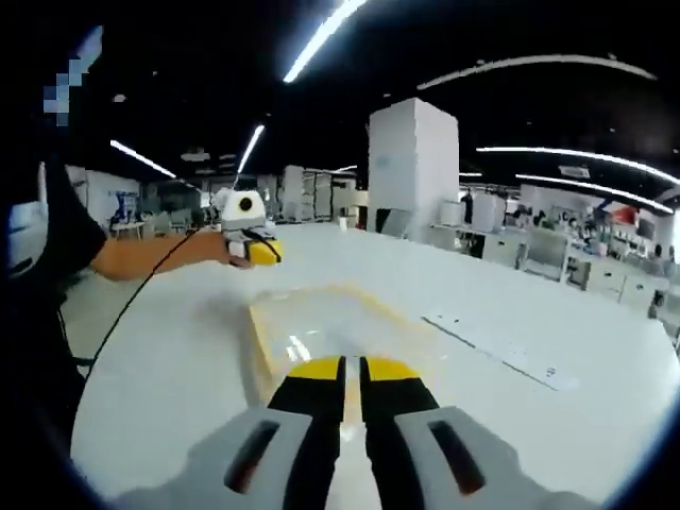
Which has the larger depth value, the point at 237,325 or the point at 368,233? Answer in JSON. -> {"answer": "point at 368,233"}
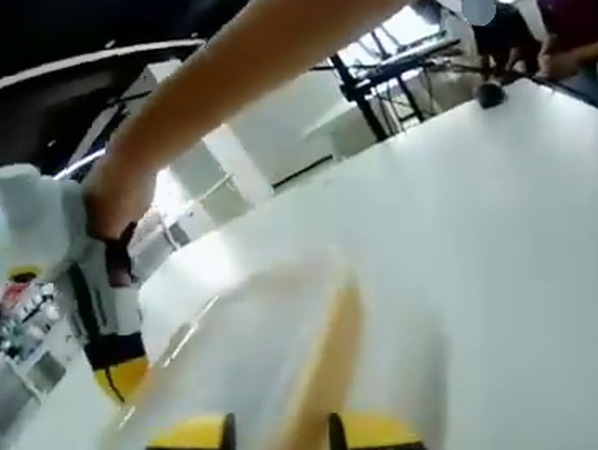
Which has the larger depth value, the point at 319,131 or the point at 243,172? Answer in JSON. -> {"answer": "point at 243,172"}
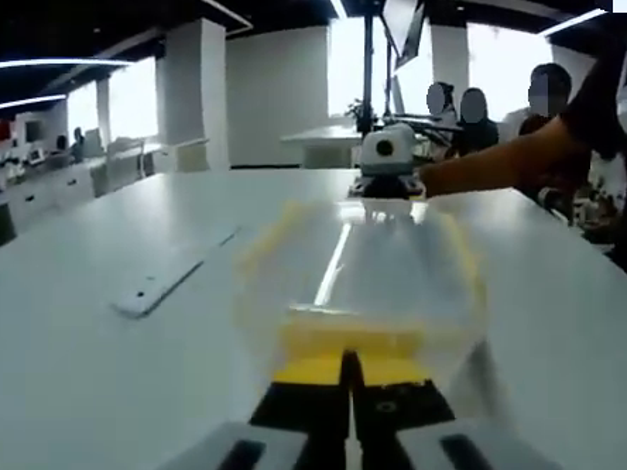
Which has the larger depth value, the point at 143,55 or the point at 552,198? Answer in JSON. -> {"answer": "point at 143,55"}
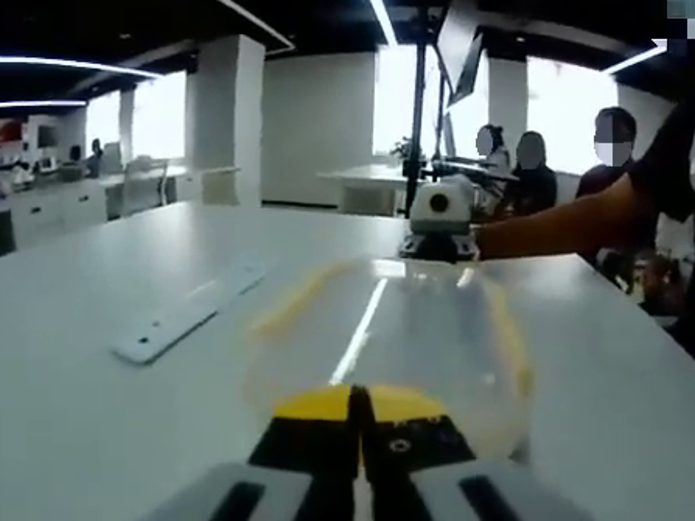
Which has the larger depth value, the point at 286,285 or the point at 258,97? Answer in JSON. -> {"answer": "point at 258,97"}
